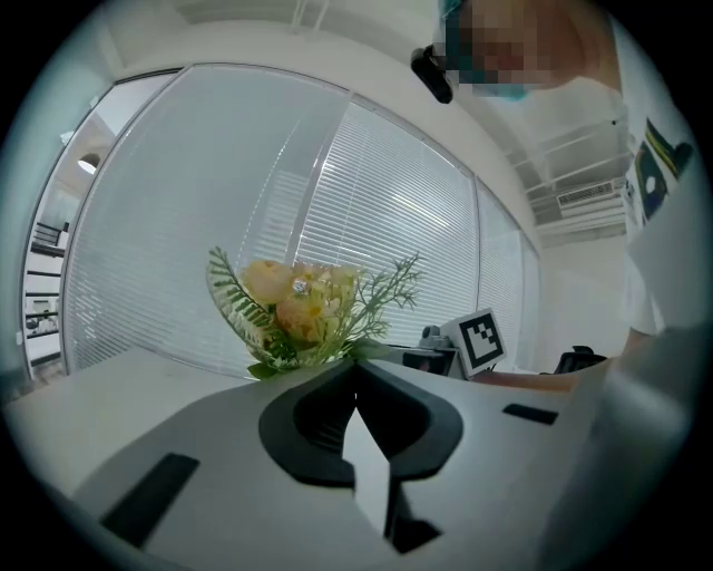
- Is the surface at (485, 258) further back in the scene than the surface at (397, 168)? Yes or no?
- Yes.
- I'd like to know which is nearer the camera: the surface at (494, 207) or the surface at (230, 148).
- The surface at (230, 148).
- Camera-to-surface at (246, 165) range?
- 48.0 cm.
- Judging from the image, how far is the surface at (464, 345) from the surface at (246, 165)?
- 79.0 cm.
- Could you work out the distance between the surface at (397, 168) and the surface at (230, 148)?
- 75.7 cm.
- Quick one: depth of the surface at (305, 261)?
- 56.8 cm.
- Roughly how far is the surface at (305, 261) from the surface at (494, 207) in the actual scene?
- 159.4 cm.
